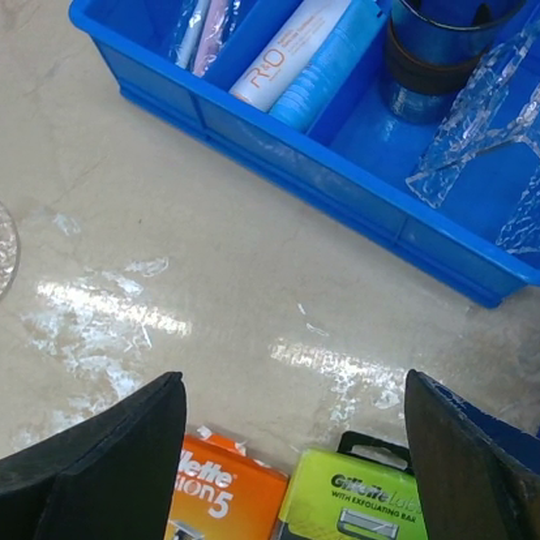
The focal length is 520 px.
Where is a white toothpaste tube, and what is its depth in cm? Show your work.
Pixel: (309, 25)
Opposite edges: (276, 35), (308, 62)
Size in the image = √((308 - 276)² + (62 - 35)²) = 42 px
Physical size ≈ 3.1 cm
Distance = focal length × physical size / size in the image = 520 × 3.1 / 42 = 38.4 cm
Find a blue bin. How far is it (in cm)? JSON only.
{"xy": [350, 166], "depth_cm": 29.8}
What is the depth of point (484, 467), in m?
0.09
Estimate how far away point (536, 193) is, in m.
0.33
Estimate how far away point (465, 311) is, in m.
0.37
